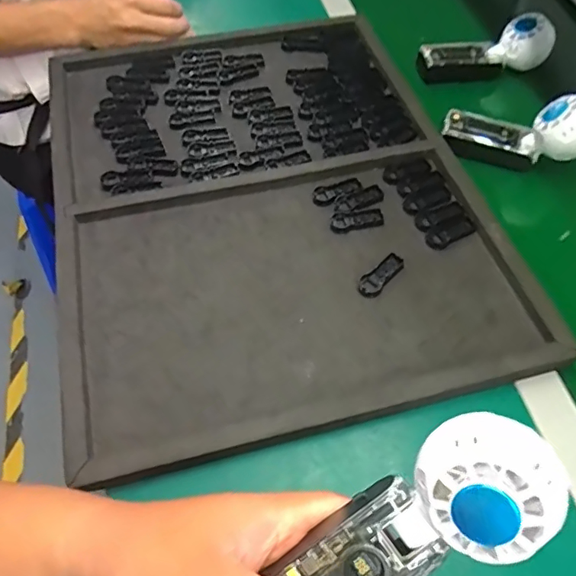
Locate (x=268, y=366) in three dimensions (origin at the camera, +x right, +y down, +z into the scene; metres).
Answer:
(-0.017, 0.068, 0.438)

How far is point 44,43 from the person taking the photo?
27.28 inches

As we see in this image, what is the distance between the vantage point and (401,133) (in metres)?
0.603

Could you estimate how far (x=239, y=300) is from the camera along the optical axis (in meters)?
0.485

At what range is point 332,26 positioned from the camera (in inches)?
28.10

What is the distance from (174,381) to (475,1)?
1.221m

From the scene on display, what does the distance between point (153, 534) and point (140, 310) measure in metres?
0.254

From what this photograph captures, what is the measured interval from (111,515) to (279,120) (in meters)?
0.482

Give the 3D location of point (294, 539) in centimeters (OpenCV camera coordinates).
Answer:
(0.3, 12.9, 25.8)

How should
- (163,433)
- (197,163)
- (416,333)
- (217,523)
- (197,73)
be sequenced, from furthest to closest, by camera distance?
(197,73)
(197,163)
(416,333)
(163,433)
(217,523)

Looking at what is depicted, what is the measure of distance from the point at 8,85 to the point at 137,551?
2.306 ft

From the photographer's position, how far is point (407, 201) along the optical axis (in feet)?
1.772

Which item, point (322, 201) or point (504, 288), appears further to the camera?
point (322, 201)

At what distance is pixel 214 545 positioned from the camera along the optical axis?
0.238m

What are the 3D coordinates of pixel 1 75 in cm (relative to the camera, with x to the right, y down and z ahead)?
(-39.8, -29.5, 71.2)

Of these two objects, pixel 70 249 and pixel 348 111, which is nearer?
pixel 70 249

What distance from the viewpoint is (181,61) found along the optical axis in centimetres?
67.3

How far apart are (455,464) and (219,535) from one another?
116mm

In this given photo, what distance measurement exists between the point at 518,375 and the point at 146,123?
481 millimetres

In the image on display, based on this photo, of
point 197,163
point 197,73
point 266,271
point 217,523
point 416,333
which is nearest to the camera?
point 217,523

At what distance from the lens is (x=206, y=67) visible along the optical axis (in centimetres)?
66.8

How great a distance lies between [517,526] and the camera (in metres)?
0.211
